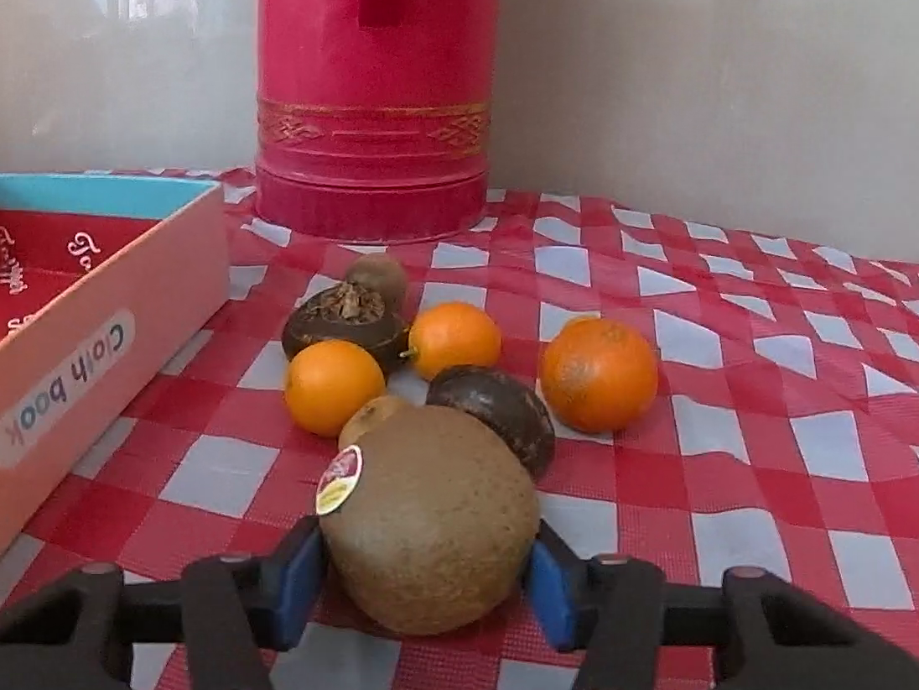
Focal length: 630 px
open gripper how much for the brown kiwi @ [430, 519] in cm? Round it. 4 centimetres
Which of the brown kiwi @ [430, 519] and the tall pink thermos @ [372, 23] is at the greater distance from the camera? The tall pink thermos
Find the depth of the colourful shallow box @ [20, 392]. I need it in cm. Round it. 15 centimetres
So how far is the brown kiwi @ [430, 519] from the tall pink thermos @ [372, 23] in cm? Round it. 25 centimetres
